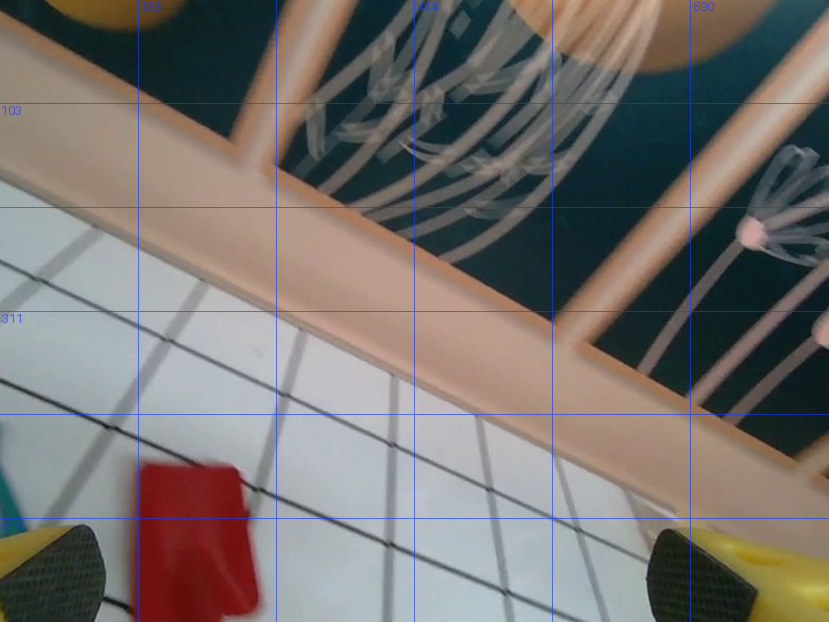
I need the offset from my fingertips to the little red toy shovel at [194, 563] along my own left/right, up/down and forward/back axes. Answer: 9.4 cm left, 16.4 cm down and 14.8 cm forward
